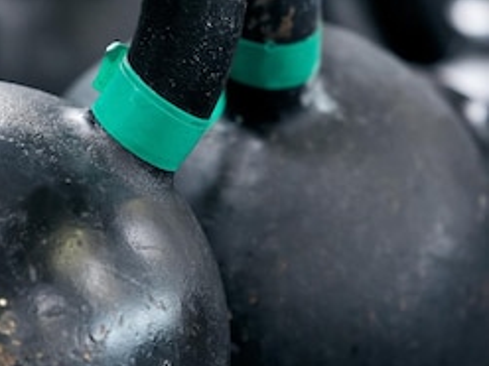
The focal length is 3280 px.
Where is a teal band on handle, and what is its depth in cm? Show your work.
Pixel: (144, 115)
Opposite edges: (97, 71), (188, 154)
Span in the image = sqrt((188 - 97)**2 + (154 - 71)**2) = 123 px
Actual span ~ 4.2 cm
Depth = focal length * actual span / span in the image = 3280 * 4.2 / 123 = 112.0 cm
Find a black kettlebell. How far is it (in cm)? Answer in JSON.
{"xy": [12, 209], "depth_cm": 109.5}
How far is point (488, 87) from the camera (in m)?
1.44
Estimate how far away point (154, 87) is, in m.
1.13
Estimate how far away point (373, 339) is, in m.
1.22
